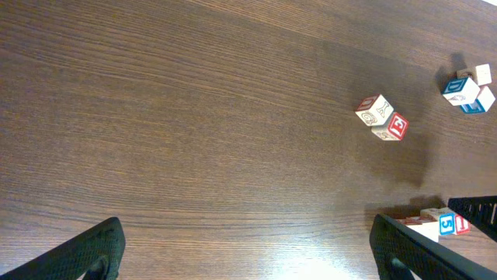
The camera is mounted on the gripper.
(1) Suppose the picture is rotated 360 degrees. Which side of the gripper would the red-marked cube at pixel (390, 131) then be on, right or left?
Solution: Right
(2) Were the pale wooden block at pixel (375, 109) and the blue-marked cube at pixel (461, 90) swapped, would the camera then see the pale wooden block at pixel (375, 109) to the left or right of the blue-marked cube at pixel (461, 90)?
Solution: Right
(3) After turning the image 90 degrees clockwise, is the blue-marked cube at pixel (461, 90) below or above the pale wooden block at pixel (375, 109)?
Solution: Below
